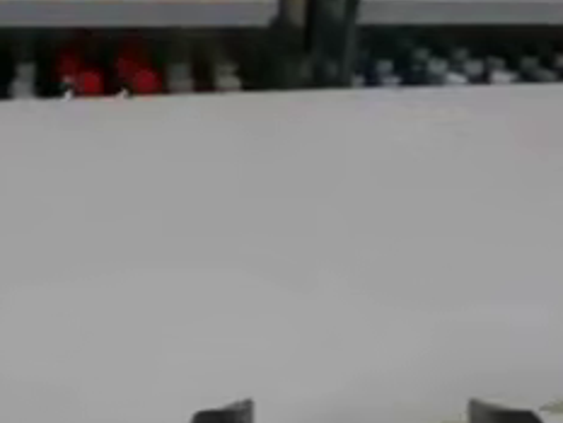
Query: checking depth order, the spot at pixel (13, 18) or the spot at pixel (155, 371) nearer the camera?
(a) the spot at pixel (155, 371)
(b) the spot at pixel (13, 18)
Result: (a)
Query: checking depth order, the spot at pixel (486, 138) or the spot at pixel (68, 271) nearer the camera?
(a) the spot at pixel (486, 138)
(b) the spot at pixel (68, 271)
Result: (b)
Query: checking depth order, the spot at pixel (151, 56) or the spot at pixel (308, 165) nearer the camera?
(a) the spot at pixel (308, 165)
(b) the spot at pixel (151, 56)
Result: (a)
